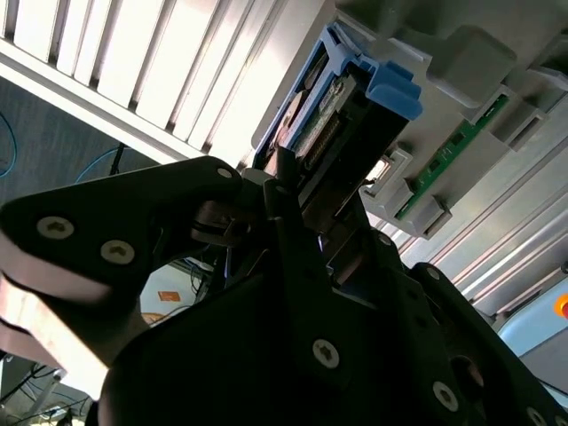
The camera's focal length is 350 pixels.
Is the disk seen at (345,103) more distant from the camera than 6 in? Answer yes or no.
No.

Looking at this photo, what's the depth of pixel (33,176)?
About 1387 mm from the camera.

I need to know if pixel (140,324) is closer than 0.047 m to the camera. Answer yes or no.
No.

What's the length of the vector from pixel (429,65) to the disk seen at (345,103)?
~76 mm

